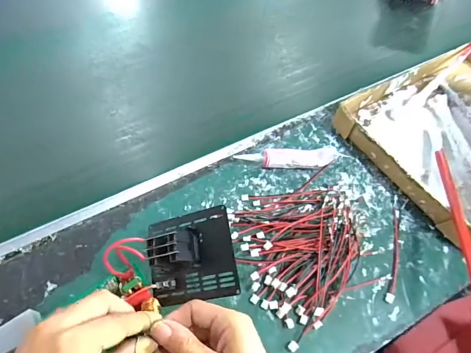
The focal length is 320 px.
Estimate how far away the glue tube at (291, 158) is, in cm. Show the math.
Edge pixels: (233, 158), (338, 154)
Physical span ≈ 14.1 cm
Span in pixels = √((338 - 233)² + (158 - 154)²) = 105 px
Distance = focal length · physical span / span in pixels = 320 · 14.1 / 105 = 43.0 cm
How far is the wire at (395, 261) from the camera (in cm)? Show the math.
Edge pixels: (399, 210), (389, 303)
Physical span ≈ 10.9 cm
Span in pixels = √((399 - 389)² + (303 - 210)²) = 94 px
Distance = focal length · physical span / span in pixels = 320 · 10.9 / 94 = 37.1 cm
